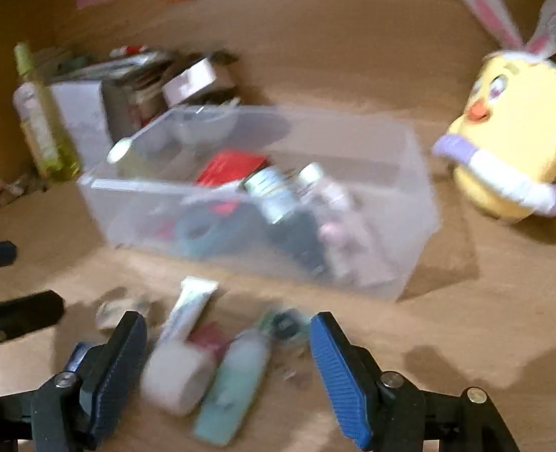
> How far is the spot at (x=164, y=174) from me, looking through this camera?
317 millimetres.
> Check whether the distance from the camera to the spot at (x=243, y=409) is below 300 millimetres. Write 1 for yes and 0 for no.
1
> The spot at (x=429, y=363) and the spot at (x=344, y=179): which one is nearer to the camera?
The spot at (x=429, y=363).
